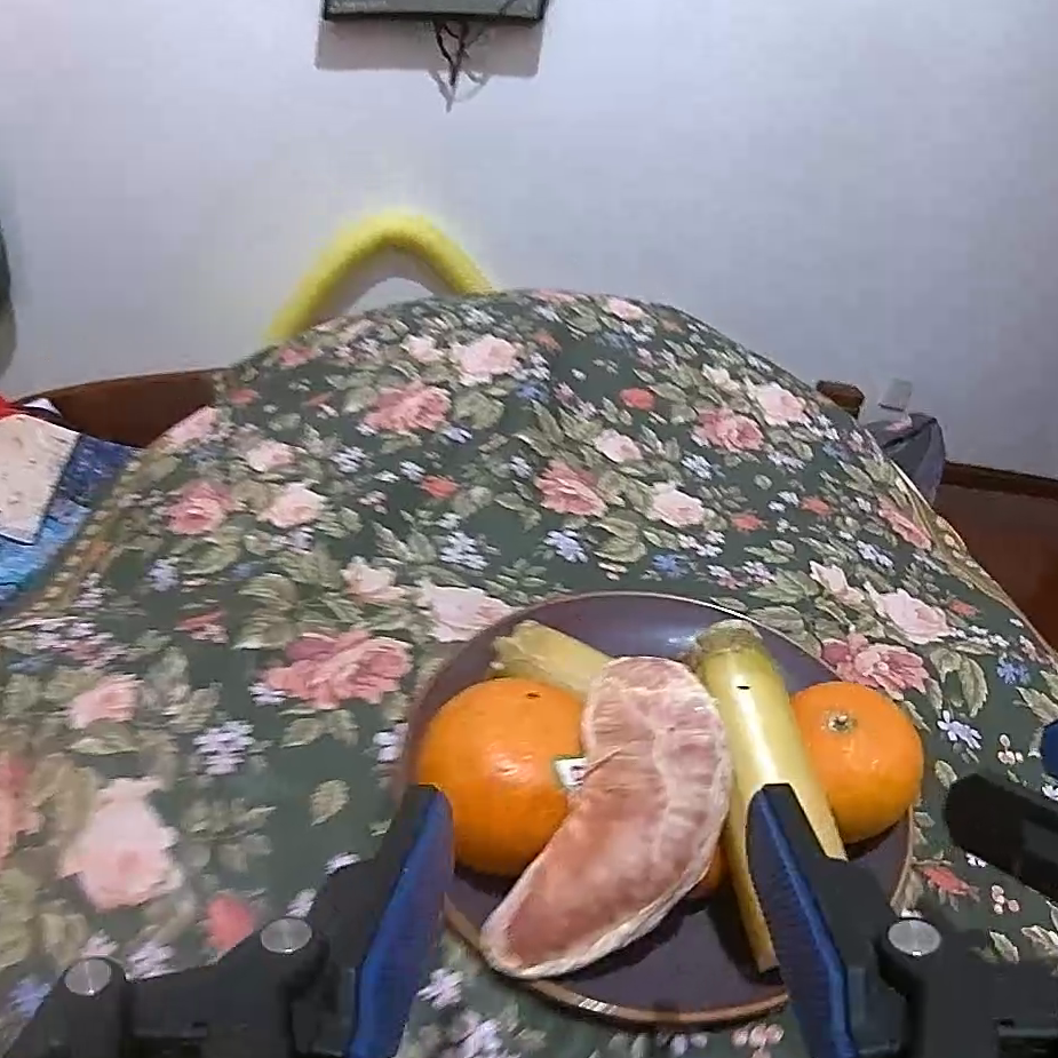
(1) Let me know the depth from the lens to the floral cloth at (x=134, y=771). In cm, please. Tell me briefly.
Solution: The floral cloth at (x=134, y=771) sits about 21.0 centimetres away.
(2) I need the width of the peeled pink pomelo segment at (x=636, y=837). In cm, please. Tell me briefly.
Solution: Approximately 4.2 centimetres.
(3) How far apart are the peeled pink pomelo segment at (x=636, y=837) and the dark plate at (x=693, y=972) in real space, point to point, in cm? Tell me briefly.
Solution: Around 5.8 centimetres, point to point.
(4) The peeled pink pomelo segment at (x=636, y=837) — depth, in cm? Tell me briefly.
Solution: I'd say 18.8 centimetres.
